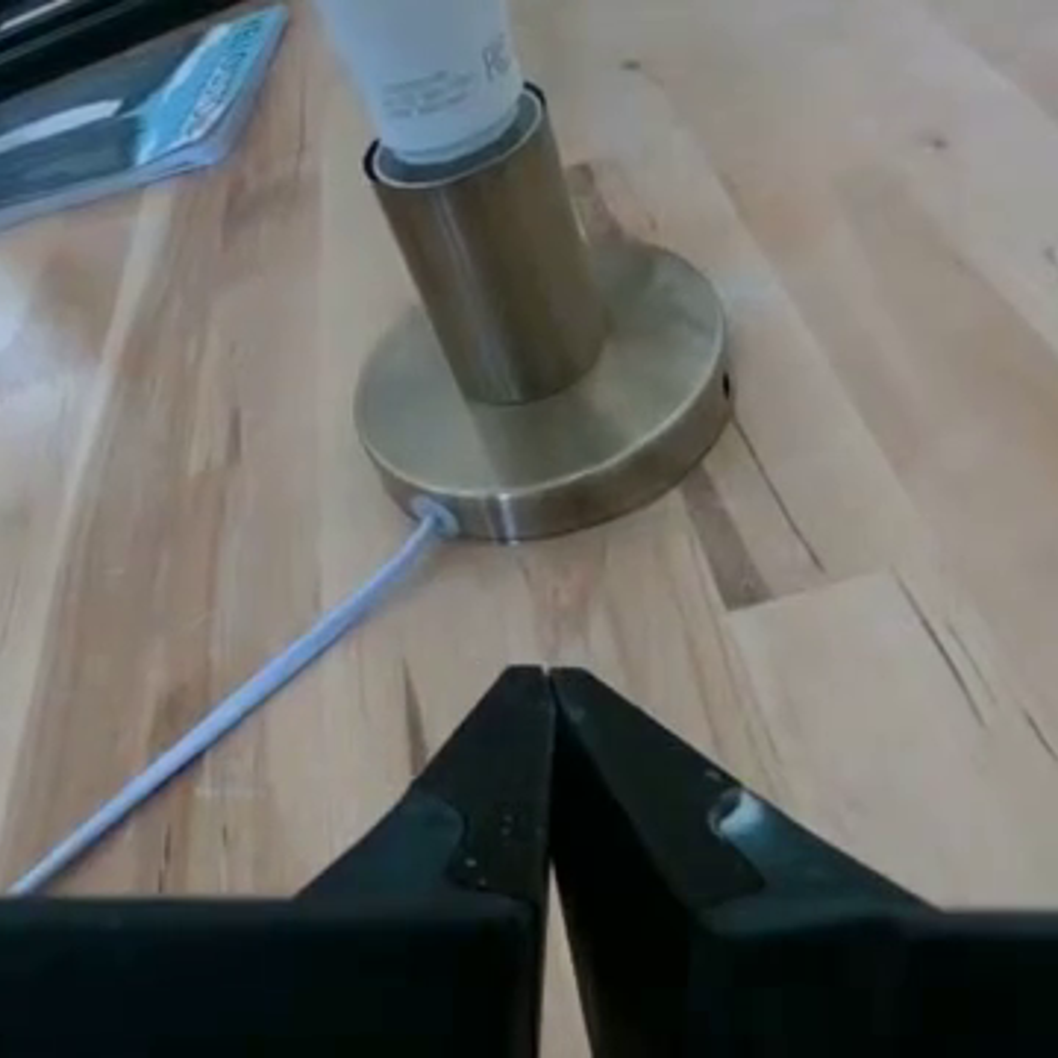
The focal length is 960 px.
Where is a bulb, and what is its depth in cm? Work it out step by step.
Pixel: (424, 48)
Edge pixels: (354, 80), (521, 80)
Size in pixels = 521 - 354 = 167 px
Real size ≈ 3.1 cm
Distance from the camera = focal length * real size / size in pixels = 960 * 3.1 / 167 = 17.8 cm
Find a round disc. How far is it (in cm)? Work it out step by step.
Pixel: (548, 465)
Edge pixels: (375, 461), (725, 340)
Size in pixels = sqrt((725 - 375)^2 + (461 - 340)^2) = 370 px
Real size ≈ 8.2 cm
Distance from the camera = focal length * real size / size in pixels = 960 * 8.2 / 370 = 21.3 cm
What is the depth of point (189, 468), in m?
0.264
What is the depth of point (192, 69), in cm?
46.8
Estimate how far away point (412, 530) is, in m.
0.216
